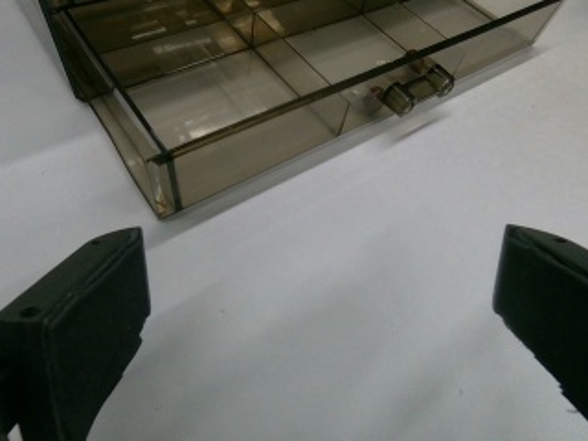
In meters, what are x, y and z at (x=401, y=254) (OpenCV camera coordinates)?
(0.037, 0.012, 0.140)

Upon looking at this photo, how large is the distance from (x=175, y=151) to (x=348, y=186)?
0.069m

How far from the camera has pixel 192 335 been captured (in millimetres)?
115

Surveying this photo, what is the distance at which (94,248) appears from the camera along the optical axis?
78mm

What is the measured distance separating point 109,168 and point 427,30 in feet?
0.611

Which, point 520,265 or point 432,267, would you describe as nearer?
point 520,265

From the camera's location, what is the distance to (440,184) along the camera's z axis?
16.2cm

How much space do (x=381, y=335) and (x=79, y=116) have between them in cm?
14.1

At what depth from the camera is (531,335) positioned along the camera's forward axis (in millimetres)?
78

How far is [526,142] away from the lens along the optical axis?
0.602ft

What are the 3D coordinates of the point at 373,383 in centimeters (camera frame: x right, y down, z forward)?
(2.3, 4.7, 11.5)

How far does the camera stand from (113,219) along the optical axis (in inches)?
5.23

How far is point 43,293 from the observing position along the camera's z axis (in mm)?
64

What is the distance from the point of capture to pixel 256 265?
13.1cm

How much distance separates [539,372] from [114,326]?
122 mm

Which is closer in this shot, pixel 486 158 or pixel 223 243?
pixel 223 243

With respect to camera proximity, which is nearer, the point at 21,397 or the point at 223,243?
the point at 21,397
